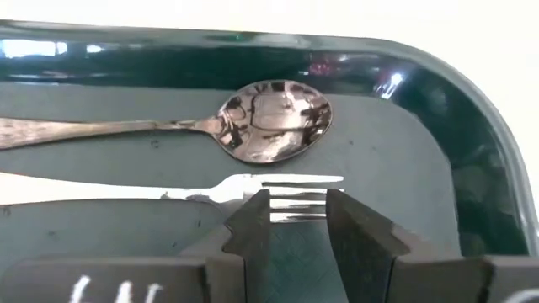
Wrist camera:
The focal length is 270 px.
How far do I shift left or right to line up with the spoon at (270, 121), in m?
It's 0.011 meters left.
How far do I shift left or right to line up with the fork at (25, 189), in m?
It's 0.116 meters left.
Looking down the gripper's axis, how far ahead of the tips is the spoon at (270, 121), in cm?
I'd say 2.5 centimeters.
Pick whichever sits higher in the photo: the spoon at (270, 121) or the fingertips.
In the photo, the spoon at (270, 121) appears higher than the fingertips.
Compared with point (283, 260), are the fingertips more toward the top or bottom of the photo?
The fingertips are closer to the top edge than point (283, 260).
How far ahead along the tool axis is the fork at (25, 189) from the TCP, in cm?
0.6 centimeters ahead.
